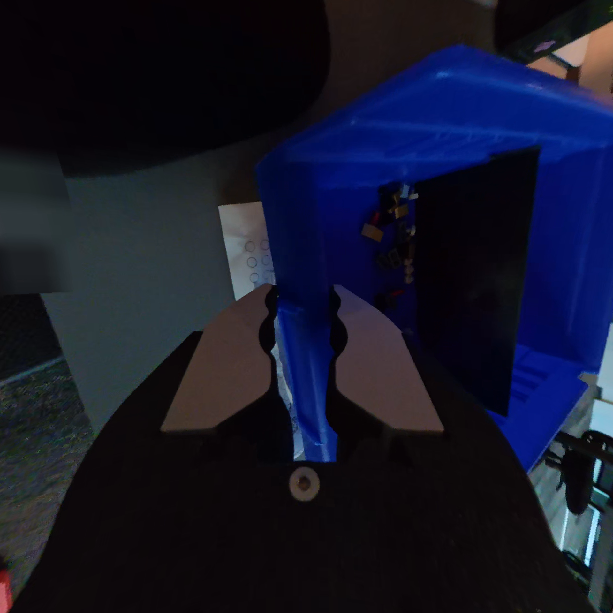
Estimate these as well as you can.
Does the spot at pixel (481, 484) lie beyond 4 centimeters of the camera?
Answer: yes
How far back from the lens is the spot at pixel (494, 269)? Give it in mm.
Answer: around 178 millimeters
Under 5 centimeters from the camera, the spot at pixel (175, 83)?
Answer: no
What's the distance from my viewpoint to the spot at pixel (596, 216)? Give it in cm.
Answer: around 22.3 centimeters
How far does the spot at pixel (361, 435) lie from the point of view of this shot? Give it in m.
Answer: around 0.068 meters
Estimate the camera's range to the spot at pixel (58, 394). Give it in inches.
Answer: around 25.8 inches
